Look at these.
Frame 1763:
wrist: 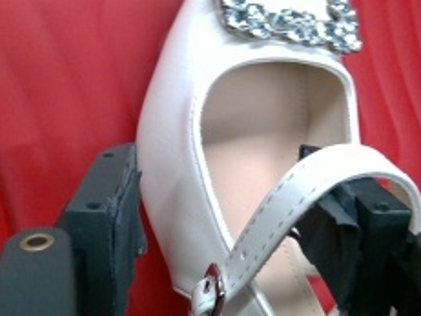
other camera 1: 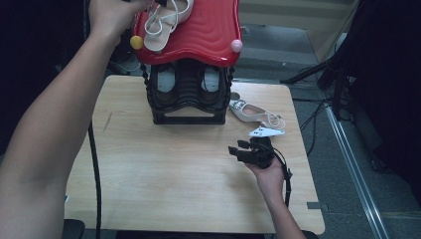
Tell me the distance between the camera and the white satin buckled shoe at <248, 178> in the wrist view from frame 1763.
15.7 cm.

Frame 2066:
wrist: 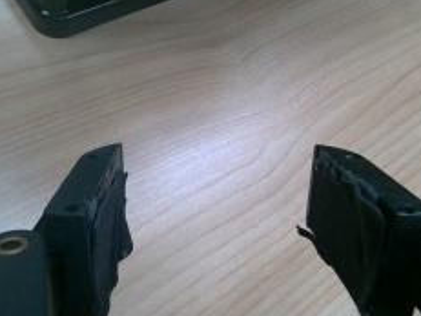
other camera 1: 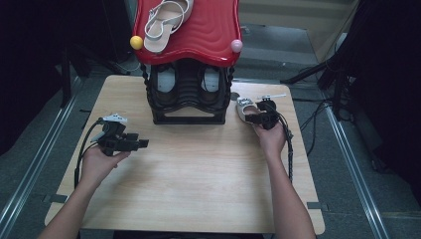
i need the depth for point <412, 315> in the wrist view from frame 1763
7.3 cm.

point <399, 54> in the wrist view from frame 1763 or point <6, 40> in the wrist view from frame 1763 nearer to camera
Point <6, 40> in the wrist view from frame 1763.

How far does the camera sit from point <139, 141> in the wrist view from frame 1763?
13.7 cm.

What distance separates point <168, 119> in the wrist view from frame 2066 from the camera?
19.2 cm.

